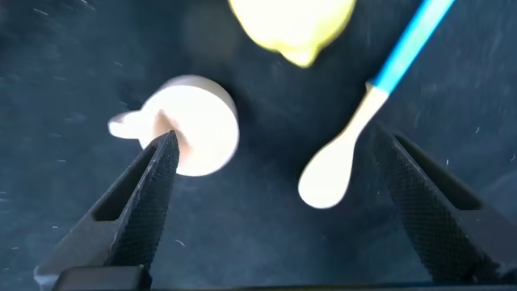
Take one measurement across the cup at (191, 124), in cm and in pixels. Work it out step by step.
Real span ≈ 5.7 cm
Opposite edges: (148, 99), (235, 150)
Span in the image = √((235 − 148)² + (150 − 99)²) = 101 px
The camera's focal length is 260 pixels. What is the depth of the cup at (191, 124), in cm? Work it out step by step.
Depth = focal length × real span / span in the image = 260 × 5.7 / 101 = 14.7 cm
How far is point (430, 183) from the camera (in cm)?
8.5
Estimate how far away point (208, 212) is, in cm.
22.2
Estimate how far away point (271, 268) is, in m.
0.257
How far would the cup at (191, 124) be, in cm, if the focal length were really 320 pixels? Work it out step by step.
Depth = focal length × real span / span in the image = 320 × 5.7 / 101 = 18.1 cm
